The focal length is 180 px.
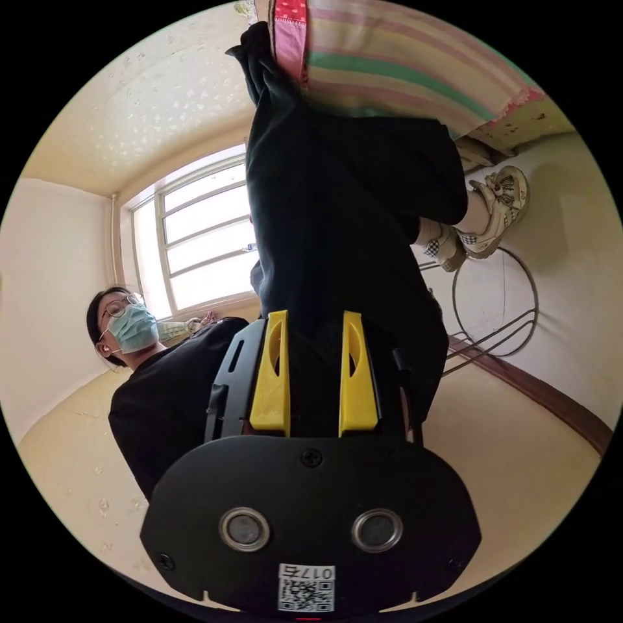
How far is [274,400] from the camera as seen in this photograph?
0.067m

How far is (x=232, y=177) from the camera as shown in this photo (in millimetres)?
1637

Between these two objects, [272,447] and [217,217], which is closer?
[272,447]

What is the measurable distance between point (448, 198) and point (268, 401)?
1.336 ft

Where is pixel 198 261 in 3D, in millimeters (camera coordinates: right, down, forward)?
(-1296, -652, 1827)

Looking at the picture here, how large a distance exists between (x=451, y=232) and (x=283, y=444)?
61.5cm

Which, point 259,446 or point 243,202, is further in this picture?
point 243,202

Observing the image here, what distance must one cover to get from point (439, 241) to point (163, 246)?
2665 mm

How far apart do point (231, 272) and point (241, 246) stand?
0.313 meters

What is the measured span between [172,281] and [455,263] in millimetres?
2606

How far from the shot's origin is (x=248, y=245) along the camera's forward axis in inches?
69.29

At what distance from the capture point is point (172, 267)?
182.9cm

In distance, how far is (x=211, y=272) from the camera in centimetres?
185.6

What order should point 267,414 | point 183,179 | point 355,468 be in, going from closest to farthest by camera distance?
1. point 355,468
2. point 267,414
3. point 183,179

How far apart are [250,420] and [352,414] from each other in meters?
0.039

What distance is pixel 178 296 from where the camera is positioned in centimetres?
189.8

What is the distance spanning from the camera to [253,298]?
1752 mm

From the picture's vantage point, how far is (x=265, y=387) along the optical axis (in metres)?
0.072

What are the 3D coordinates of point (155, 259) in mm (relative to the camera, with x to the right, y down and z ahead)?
(-2034, -770, 1800)

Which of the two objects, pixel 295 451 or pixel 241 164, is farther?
pixel 241 164

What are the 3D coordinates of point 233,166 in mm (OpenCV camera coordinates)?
(-907, -1792, 1600)

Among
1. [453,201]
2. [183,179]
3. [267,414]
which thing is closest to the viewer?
[267,414]

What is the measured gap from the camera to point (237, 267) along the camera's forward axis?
185.5cm
